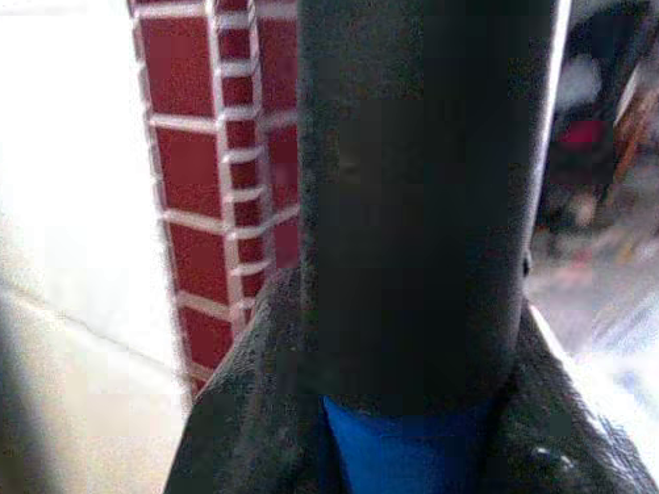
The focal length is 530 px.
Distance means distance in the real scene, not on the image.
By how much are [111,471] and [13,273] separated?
19.1cm

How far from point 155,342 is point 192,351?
6.9 cm

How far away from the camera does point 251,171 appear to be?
21.1cm

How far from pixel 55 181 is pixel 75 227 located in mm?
31

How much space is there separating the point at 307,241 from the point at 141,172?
0.237 m

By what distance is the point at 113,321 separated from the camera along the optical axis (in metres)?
0.360

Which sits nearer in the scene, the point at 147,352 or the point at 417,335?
the point at 417,335

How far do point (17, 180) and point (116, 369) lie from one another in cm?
14.9

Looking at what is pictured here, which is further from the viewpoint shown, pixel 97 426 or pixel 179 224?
pixel 97 426

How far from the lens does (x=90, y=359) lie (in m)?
0.412

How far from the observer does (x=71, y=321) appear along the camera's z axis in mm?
407

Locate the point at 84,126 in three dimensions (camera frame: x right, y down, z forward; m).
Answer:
(-0.133, -0.065, 0.291)

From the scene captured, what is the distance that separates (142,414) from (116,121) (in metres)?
0.221

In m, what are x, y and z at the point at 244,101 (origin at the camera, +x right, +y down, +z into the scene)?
(-0.032, -0.054, 0.199)

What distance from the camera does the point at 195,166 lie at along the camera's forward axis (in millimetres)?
219

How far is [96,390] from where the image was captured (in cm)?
42.9

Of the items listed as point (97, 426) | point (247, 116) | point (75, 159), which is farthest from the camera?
point (97, 426)

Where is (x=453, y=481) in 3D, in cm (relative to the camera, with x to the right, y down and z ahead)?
(1.4, 2.7, 6.1)

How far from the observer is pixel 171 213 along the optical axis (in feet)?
0.792

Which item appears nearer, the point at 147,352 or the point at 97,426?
the point at 147,352

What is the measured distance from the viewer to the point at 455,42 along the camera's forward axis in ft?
0.201

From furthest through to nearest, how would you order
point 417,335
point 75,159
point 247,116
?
point 75,159 → point 247,116 → point 417,335

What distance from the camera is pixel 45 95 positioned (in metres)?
0.304
